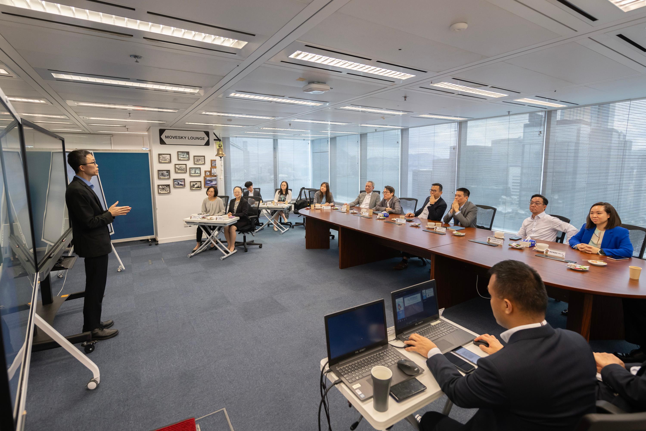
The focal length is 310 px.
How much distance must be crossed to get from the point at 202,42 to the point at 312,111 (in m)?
3.29

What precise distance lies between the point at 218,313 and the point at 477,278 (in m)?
3.30

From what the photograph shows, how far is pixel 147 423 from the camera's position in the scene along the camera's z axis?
2.09m

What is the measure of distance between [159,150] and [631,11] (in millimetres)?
7891

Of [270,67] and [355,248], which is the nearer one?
[270,67]

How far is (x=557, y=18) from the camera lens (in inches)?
86.0

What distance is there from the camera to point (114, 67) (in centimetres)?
314

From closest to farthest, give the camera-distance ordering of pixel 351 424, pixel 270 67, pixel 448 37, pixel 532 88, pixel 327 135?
pixel 351 424
pixel 448 37
pixel 270 67
pixel 532 88
pixel 327 135

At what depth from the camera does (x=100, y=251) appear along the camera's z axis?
289 centimetres

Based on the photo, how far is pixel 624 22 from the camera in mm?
2273

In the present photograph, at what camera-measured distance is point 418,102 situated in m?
5.02

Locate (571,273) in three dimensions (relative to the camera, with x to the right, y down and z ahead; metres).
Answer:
(2.14, 0.50, 2.65)

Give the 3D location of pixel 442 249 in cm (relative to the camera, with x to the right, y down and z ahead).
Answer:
(136, 39, 351)

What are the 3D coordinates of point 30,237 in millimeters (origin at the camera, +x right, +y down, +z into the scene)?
(-2094, 158, 2201)

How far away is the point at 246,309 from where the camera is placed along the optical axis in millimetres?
3818

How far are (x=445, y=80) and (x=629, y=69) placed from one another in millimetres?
1857

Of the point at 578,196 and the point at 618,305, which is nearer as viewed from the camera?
the point at 618,305

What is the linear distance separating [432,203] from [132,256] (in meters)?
5.97

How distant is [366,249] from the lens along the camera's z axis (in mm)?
5562

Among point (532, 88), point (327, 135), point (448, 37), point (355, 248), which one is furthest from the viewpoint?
point (327, 135)

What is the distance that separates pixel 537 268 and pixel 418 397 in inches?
84.2

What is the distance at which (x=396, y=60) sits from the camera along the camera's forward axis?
10.0 feet
